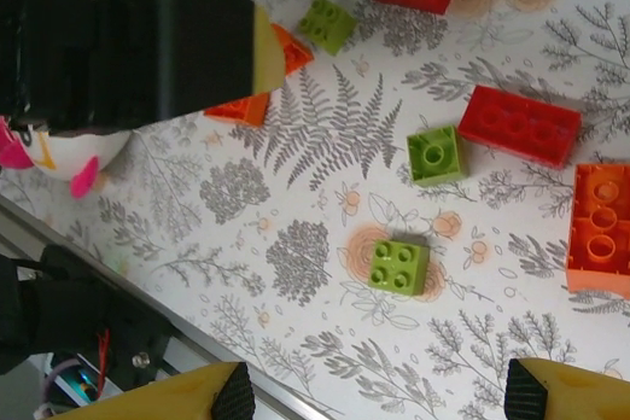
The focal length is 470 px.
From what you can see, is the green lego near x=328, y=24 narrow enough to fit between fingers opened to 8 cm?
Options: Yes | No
Yes

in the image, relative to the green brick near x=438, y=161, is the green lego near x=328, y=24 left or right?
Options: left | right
left

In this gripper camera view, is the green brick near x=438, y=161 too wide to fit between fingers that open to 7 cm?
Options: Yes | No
No

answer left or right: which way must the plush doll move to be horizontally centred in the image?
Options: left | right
right

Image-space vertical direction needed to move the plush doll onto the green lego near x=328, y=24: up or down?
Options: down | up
up

